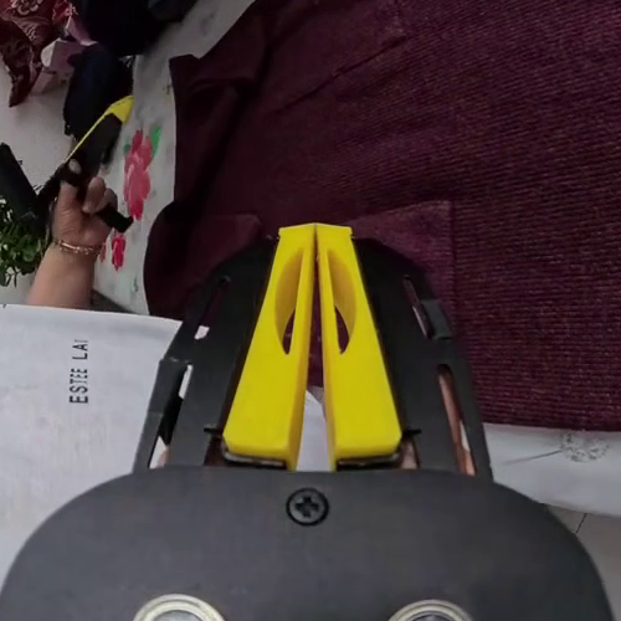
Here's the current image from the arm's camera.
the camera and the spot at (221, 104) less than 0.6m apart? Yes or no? Yes
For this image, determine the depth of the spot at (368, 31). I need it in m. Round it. ~0.23m
